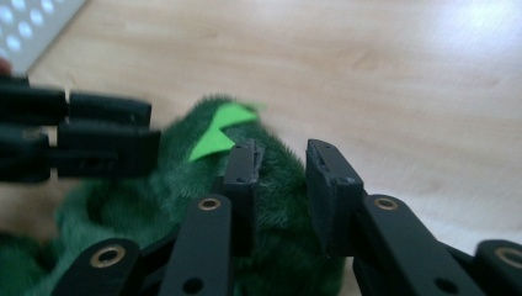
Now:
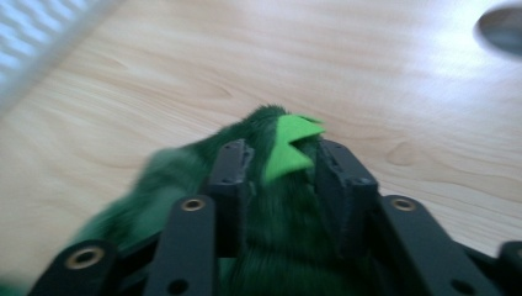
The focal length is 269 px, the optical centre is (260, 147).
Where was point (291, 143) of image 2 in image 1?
moved
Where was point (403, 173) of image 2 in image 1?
[367, 76]
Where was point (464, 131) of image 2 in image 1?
[425, 35]
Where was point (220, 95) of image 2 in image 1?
[208, 36]
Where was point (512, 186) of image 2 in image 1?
[463, 74]
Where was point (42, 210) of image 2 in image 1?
hidden
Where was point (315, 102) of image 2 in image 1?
[292, 30]
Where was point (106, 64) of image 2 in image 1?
[108, 25]
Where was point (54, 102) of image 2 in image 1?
[67, 63]
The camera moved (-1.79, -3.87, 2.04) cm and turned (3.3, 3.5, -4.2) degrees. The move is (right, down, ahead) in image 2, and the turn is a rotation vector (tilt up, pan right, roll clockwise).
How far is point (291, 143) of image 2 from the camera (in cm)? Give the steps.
Match in image 1: it moved, so can't triangulate
Depth by eye ~ 11.7 cm
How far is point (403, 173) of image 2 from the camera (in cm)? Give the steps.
Match in image 1: (367, 76)
Lens distortion: small
Corrected for the turn = (367, 76) rotated by (-3.3, -3.5, 4.2) degrees = (351, 101)
Shift in y = 101 - 173 = -72 px
Pixels from centre = 101 - 147 = -46 px
Depth = (focal length * move down - pixels from centre * move ahead) / shift = (269 * (-3.87) - (-46) * 2.04) / (-72) = (-1041.03 - (-93.84)) / (-72) = -947.19 / (-72) = 13.2 cm
